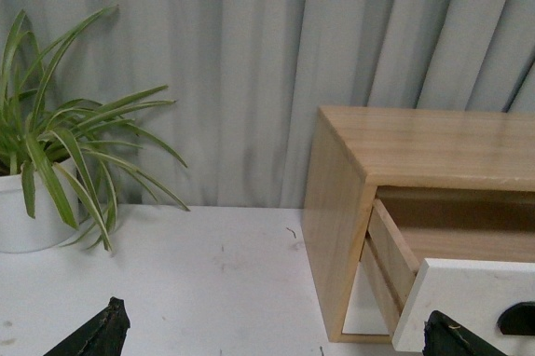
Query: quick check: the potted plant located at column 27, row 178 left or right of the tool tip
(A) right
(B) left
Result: (B)
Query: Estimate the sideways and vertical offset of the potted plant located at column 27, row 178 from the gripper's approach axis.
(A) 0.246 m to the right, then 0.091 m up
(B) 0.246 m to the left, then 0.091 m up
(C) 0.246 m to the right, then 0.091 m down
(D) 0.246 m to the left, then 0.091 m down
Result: (D)
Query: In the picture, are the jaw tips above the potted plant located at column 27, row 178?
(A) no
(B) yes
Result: (A)
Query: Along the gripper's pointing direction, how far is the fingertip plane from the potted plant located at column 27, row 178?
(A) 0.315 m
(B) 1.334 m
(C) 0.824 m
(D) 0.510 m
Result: (A)
